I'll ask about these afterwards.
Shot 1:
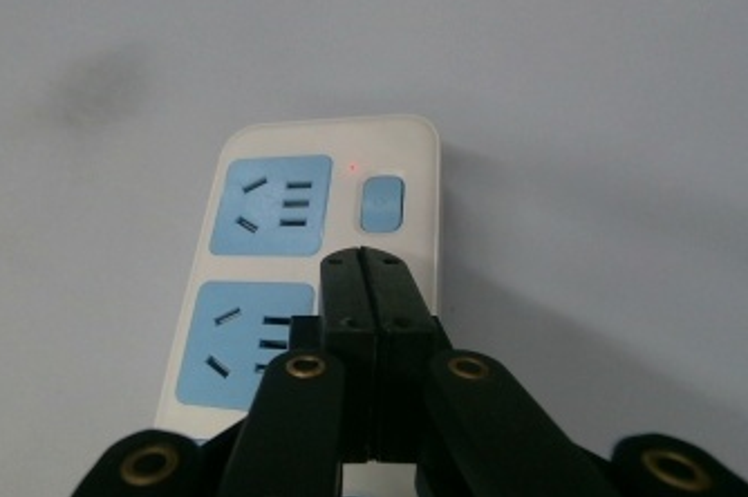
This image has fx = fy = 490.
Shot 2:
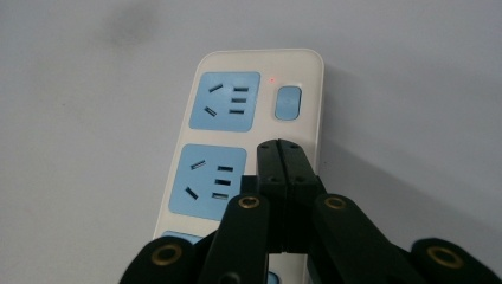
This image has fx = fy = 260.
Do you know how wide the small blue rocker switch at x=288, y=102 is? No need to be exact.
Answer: About 1 centimetre.
